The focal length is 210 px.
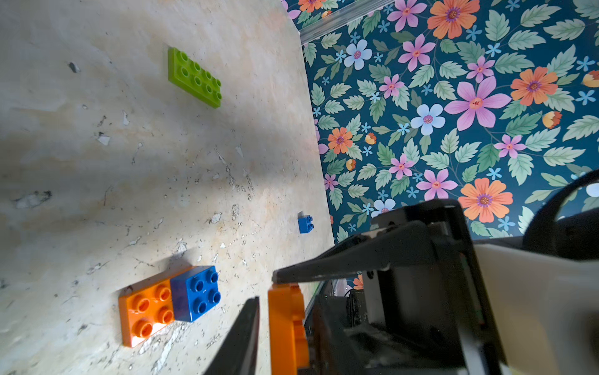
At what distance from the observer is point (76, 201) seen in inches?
5.25

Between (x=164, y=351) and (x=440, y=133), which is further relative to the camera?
(x=440, y=133)

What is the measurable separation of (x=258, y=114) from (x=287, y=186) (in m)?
0.145

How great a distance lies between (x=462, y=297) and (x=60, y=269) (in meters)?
0.213

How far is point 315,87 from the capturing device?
0.771 m

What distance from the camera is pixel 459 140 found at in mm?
623

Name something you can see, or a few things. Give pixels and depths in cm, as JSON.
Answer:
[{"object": "blue square brick", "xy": [194, 292], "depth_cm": 16.6}, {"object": "lime-green brick", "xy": [194, 76], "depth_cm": 22.9}]

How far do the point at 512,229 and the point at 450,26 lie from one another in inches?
22.62

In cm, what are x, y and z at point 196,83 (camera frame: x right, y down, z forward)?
(-10.1, -10.9, 23.0)

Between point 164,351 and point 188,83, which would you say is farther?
point 188,83

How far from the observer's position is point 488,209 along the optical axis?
61.4 cm

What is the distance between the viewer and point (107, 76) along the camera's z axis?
0.160 meters

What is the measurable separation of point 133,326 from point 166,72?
0.207 m

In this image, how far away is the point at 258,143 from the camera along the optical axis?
0.351 meters

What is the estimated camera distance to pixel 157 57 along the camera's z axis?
0.660ft

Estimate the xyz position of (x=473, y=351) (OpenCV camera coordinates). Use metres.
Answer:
(0.078, 0.064, 0.088)

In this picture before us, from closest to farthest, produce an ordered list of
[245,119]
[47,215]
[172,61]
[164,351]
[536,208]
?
[47,215] → [164,351] → [172,61] → [245,119] → [536,208]

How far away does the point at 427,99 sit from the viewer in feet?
2.111
